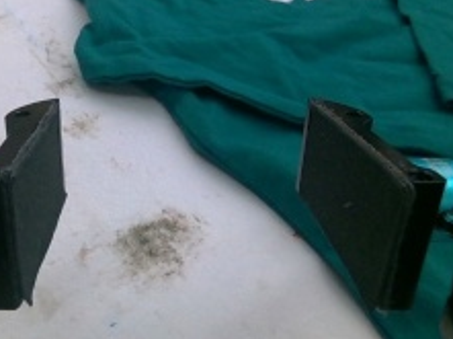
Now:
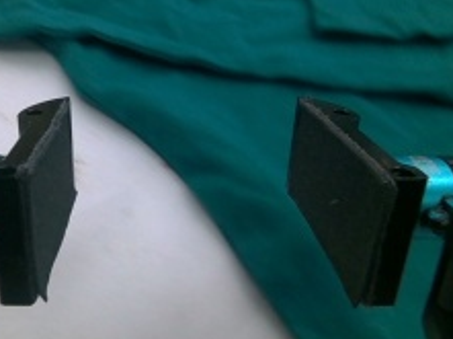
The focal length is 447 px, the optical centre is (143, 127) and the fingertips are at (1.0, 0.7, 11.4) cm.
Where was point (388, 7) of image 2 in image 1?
out of view
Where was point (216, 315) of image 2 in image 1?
out of view
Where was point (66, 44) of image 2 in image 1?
[182, 94]
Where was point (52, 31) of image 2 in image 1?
[167, 80]
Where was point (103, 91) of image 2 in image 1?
[226, 148]
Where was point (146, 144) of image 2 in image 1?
[276, 213]
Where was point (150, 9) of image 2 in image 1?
[261, 64]
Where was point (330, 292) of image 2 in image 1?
out of view
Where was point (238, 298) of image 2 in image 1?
out of view
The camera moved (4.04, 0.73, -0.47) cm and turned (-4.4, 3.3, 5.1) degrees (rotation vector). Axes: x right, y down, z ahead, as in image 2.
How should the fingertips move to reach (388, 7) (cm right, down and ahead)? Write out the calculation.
Same point in image 1: out of view, so can't triangulate
Depth ≈ 22.3 cm
Right of the camera = (x - centre x) × depth / focal length = (388 - 143) × 22.3 / 447 = 12.2 cm
Down from the camera = (y - centre y) × depth / focal length = (7 - 127) × 22.3 / 447 = -6.0 cm
From the fingertips = (right, down, depth) - fingertips = (12.2, -6.0, 22.3) - (1.0, 0.7, 11.4) = (11.2, -6.7, 10.9) cm
Between the fingers? no
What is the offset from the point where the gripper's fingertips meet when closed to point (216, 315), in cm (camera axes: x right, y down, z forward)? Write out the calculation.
Same point in image 1: out of view, so can't triangulate
Depth ≈ 13.2 cm
Right of the camera = (x - centre x) × depth / focal length = (216 - 143) × 13.2 / 447 = 2.2 cm
Down from the camera = (y - centre y) × depth / focal length = (315 - 127) × 13.2 / 447 = 5.6 cm
From the fingertips = (right, down, depth) - fingertips = (2.2, 5.6, 13.2) - (1.0, 0.7, 11.4) = (1.2, 4.9, 1.8) cm
Between the fingers? no
